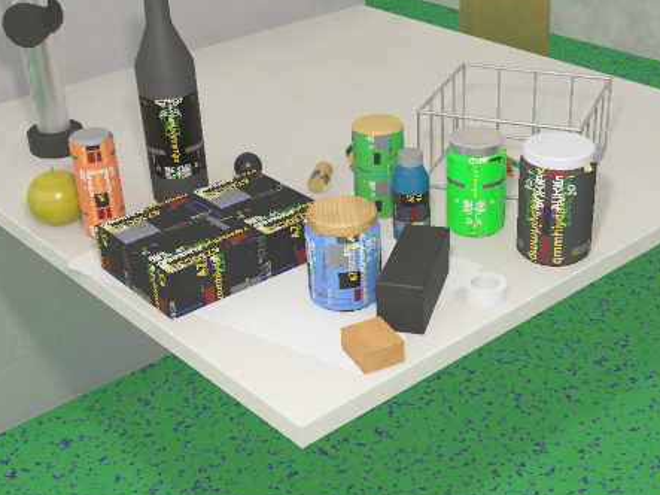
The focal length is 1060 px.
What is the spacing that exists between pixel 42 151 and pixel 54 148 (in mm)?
19

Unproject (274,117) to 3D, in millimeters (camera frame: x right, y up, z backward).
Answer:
(-88, 208, -1701)

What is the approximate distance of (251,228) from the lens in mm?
1231

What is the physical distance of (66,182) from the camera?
136.2 centimetres

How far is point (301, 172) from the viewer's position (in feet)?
4.95

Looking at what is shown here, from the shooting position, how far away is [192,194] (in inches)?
52.01

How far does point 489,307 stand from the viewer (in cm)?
116.2

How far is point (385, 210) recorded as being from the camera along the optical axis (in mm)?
1356

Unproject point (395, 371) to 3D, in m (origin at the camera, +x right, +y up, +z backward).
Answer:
(0.066, -0.126, -1.066)

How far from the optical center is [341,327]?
1142 millimetres

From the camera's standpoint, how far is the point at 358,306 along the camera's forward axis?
1161 millimetres

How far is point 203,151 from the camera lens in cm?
142.2

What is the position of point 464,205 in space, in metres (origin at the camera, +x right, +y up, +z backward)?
(0.163, 0.052, -1.286)

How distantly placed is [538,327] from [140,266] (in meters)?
1.26
